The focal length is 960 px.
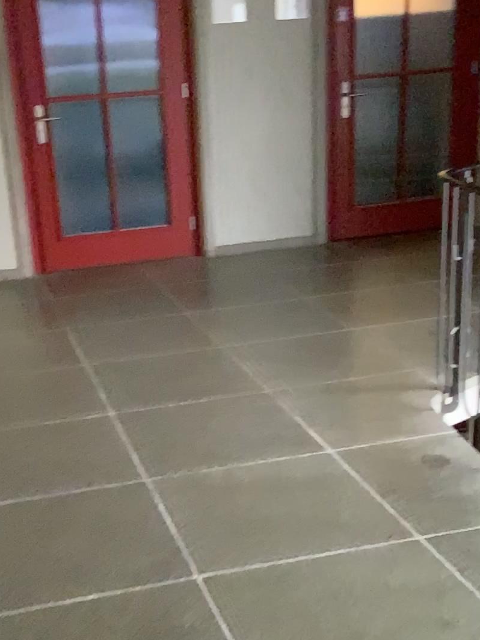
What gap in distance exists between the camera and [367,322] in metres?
5.02

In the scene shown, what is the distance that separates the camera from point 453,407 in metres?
3.62

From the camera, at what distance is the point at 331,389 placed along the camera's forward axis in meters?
4.08

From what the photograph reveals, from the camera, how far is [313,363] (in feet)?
14.5

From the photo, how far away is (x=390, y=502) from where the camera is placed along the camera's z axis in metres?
3.10

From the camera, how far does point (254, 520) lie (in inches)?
118

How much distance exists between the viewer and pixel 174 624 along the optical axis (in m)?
2.46

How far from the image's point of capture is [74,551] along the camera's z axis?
2.82 m

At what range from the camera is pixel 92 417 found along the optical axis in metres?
3.86
